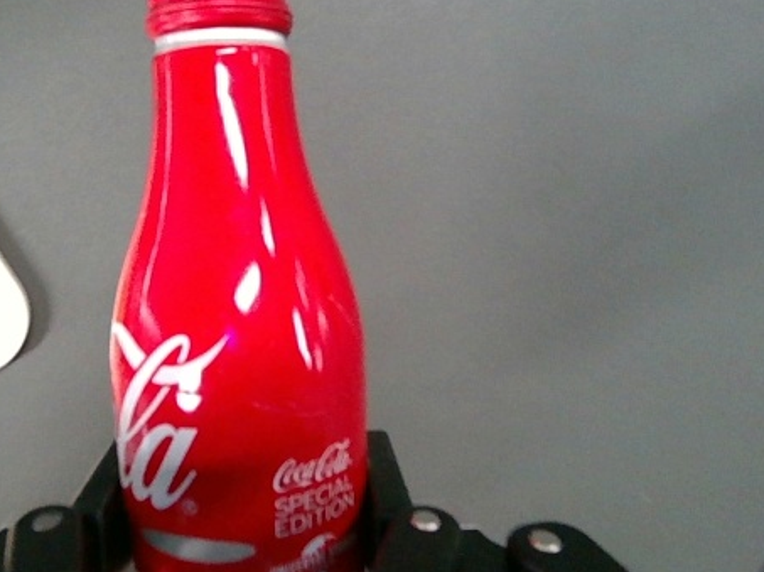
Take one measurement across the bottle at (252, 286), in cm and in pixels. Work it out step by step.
Real size ≈ 4.3 cm
Edge pixels: (119, 291), (351, 283)
Size in pixels = sqrt((351 - 119)^2 + (291 - 283)^2) = 232 px
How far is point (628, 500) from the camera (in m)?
0.399
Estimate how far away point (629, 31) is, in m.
0.350
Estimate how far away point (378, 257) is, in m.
0.371
